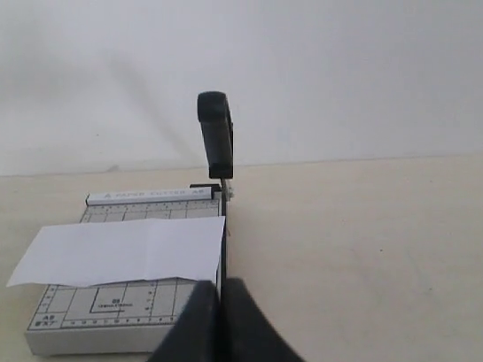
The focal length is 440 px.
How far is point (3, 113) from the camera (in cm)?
66.8
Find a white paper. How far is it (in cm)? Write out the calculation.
Location: (86, 254)
Opposite edges: (23, 255), (219, 249)
Apparent span = √((219 - 23)² + (255 - 249)²) = 196 px
True span ≈ 21.7 cm
Distance from the camera = focal length × true span / apparent span = 440 × 21.7 / 196 = 48.7 cm
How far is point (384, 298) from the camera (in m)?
0.441
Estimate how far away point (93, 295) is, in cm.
42.4
